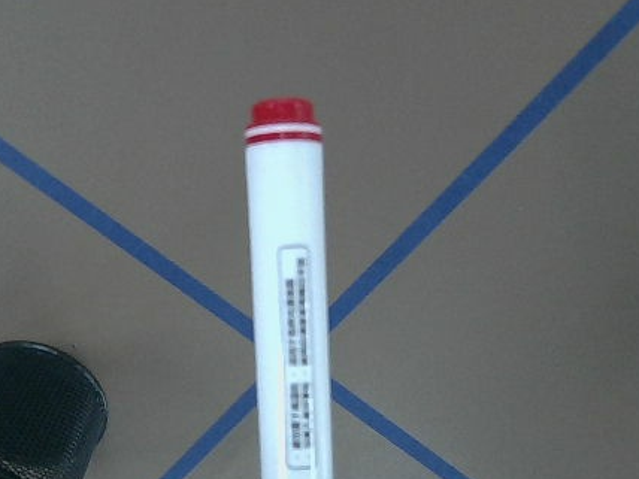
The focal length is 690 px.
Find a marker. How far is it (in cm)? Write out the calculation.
Position in the image: (285, 142)
Edge pixels: (258, 377), (329, 375)
Apparent size = √((329 - 258)² + (377 - 375)²) = 71 px
Physical size ≈ 1.3 cm
Depth = focal length × physical size / apparent size = 690 × 1.3 / 71 = 12.6 cm
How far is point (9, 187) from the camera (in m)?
0.323
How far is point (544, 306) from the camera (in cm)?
34.9
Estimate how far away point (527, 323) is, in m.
0.353
